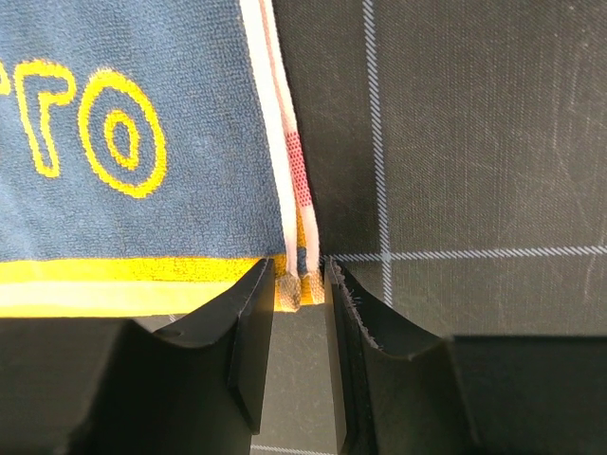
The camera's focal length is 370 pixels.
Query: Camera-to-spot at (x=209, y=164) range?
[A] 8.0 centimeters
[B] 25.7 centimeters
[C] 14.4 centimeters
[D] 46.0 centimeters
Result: C
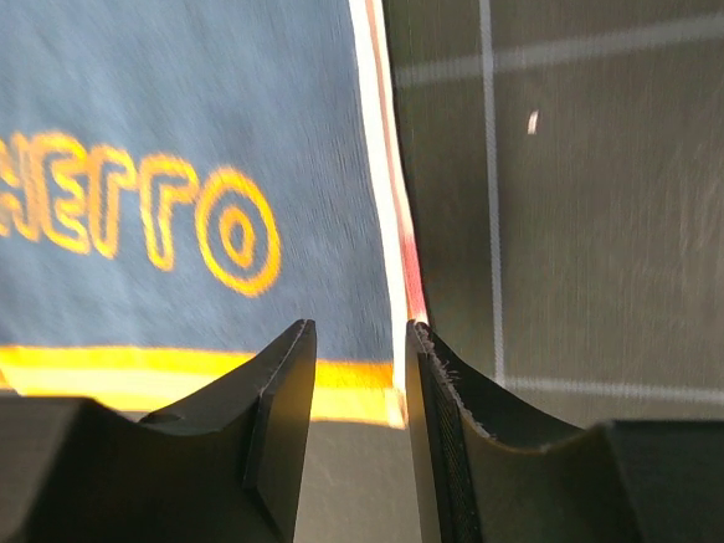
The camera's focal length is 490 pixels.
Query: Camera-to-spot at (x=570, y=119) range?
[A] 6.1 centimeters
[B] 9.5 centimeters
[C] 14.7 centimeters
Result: C
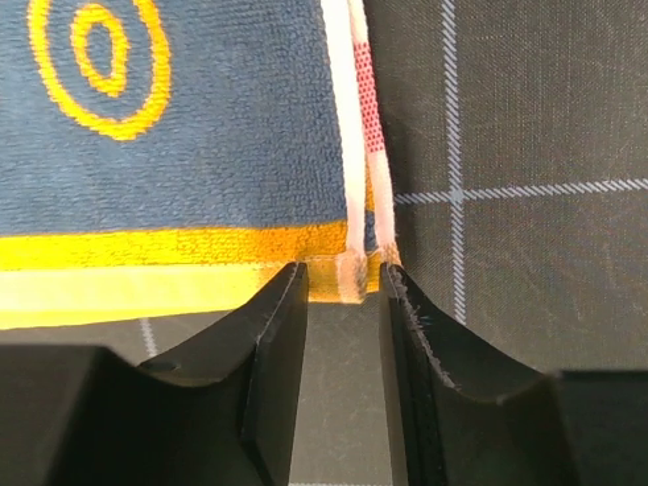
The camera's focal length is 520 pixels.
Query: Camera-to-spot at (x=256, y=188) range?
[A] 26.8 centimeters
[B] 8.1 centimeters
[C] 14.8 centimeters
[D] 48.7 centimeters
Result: C
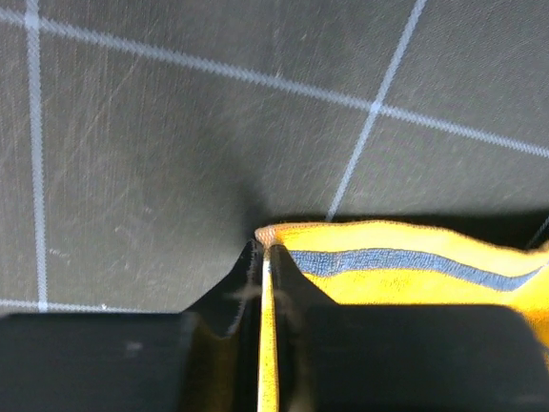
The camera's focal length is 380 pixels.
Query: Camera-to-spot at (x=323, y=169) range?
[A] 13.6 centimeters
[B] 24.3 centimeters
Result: A
